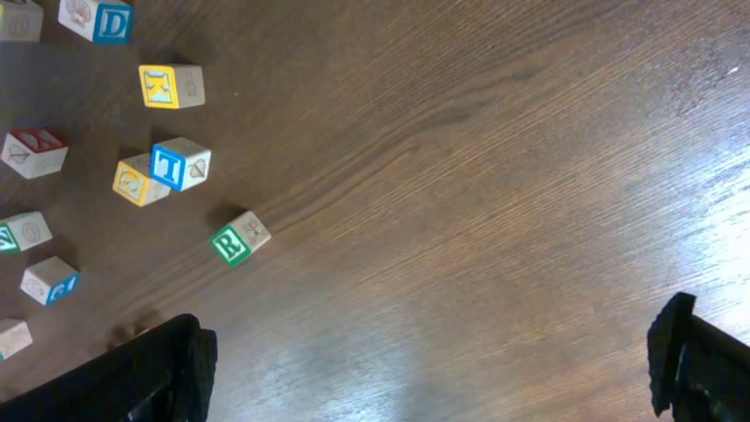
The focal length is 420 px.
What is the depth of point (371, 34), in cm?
29.2
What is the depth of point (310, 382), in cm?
41.0
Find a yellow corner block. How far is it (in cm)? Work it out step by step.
Position in the image: (159, 91)
Opposite edges: (156, 66), (162, 107)
Span in pixels = √((162 - 156)² + (107 - 66)²) = 41 px
True span ≈ 3.0 cm
Distance = focal length × true span / span in pixels = 420 × 3.0 / 41 = 30.7 cm
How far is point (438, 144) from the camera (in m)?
0.306
